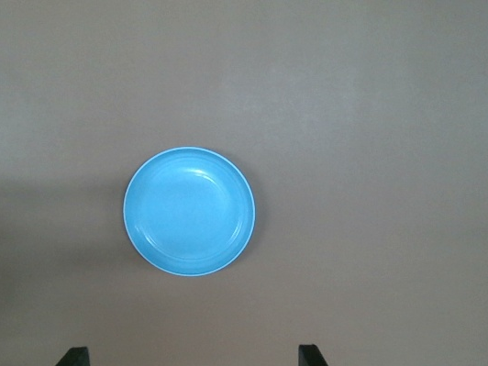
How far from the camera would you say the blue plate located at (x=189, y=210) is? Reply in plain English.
Along the camera's viewing axis, the blue plate located at (x=189, y=210) is 55.1 centimetres out.
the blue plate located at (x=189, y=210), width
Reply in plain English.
Width-wise, the blue plate located at (x=189, y=210) comes in at 19.5 centimetres.
